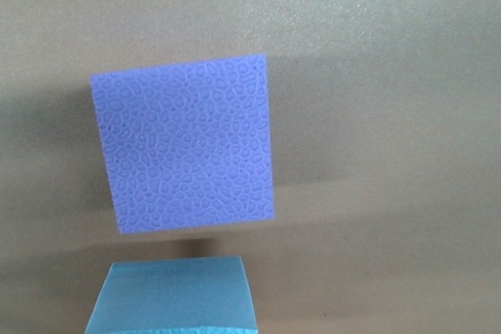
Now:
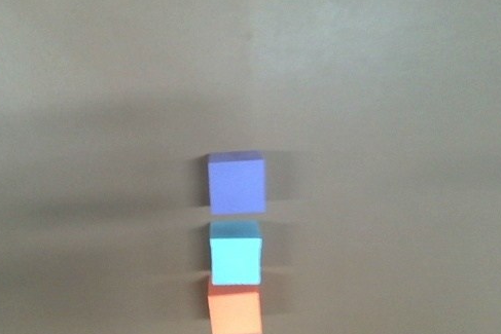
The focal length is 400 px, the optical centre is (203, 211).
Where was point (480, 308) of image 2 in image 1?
out of view
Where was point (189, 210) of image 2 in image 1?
[85, 218]
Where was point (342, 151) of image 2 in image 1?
[449, 53]
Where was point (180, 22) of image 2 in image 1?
out of view
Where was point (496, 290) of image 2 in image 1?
out of view
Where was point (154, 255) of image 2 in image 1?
[24, 319]
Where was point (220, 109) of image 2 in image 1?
out of view
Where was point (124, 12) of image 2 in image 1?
out of view
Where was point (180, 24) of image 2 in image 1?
out of view
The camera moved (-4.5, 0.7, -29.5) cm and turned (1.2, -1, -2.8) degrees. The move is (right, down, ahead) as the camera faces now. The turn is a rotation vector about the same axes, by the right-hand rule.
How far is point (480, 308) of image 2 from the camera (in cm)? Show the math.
Same point in image 1: out of view, so can't triangulate
Depth ≈ 54.3 cm
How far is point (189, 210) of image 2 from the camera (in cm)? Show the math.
Same point in image 1: (85, 218)
Lens distortion: small
Without the rotation = (85, 218) rotated by (-1.2, 1, 2.8) degrees = (92, 221)
Shift in x = 92 - 189 = -97 px
Pixels from centre = 92 - 203 = -111 px
Depth = (focal length · move right - pixels from centre · move ahead) / shift = (400 · (-4.5) - (-111) · (-29.5)) / (-97) = (-1800 - 3274.5) / (-97) = -5074.5 / (-97) = 52.3 cm
